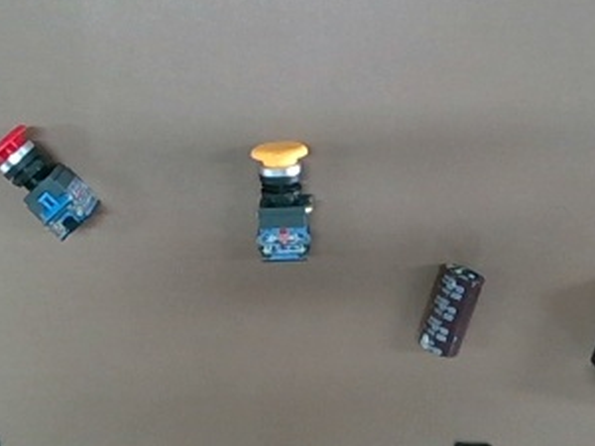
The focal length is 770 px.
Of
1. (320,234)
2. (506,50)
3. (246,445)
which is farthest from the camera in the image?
(246,445)

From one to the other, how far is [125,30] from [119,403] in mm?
283

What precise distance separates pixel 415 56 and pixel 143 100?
0.627 feet

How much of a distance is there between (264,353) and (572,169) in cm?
26.2

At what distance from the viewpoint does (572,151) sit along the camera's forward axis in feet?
1.780

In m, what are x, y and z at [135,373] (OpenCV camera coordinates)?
(-0.123, 0.114, 0.590)

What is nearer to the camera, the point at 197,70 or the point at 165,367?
the point at 197,70

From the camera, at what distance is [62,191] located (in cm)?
51.9

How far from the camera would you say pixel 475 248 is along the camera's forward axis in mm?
563

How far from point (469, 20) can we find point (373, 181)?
128 millimetres

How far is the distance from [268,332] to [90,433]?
164 mm

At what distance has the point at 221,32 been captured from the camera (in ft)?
1.707

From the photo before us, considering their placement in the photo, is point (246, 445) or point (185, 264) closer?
point (185, 264)

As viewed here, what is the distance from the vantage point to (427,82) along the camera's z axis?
0.529 meters

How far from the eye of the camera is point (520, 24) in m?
0.518

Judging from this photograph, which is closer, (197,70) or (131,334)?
(197,70)

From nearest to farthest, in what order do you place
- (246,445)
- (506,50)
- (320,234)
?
(506,50)
(320,234)
(246,445)

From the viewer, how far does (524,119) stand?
53.6 centimetres

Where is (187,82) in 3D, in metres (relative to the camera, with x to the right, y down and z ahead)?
(-0.077, -0.098, 0.529)

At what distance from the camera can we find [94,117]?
536 mm

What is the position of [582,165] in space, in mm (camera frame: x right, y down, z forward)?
(202, -41, 545)

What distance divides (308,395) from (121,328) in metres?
0.150

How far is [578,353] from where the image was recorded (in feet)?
1.920
